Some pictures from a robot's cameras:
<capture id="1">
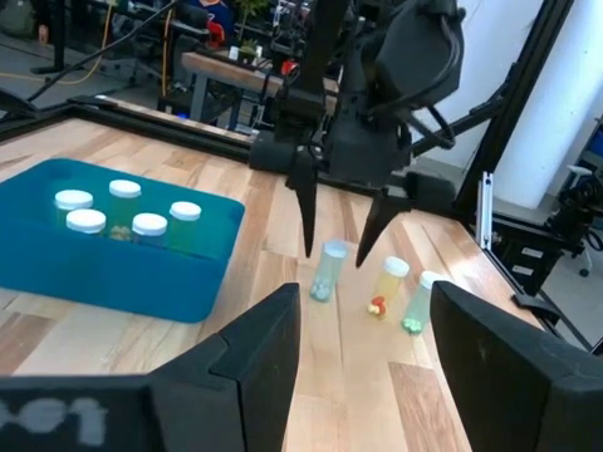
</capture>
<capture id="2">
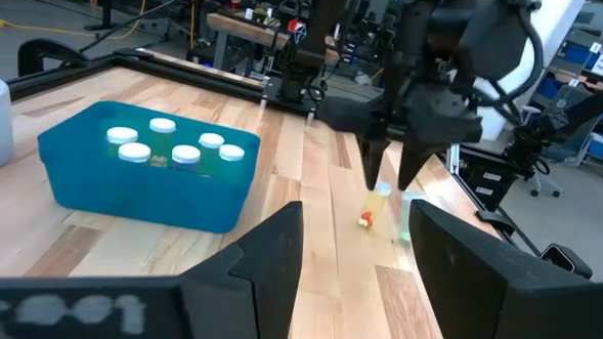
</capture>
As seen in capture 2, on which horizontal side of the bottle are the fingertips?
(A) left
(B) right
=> B
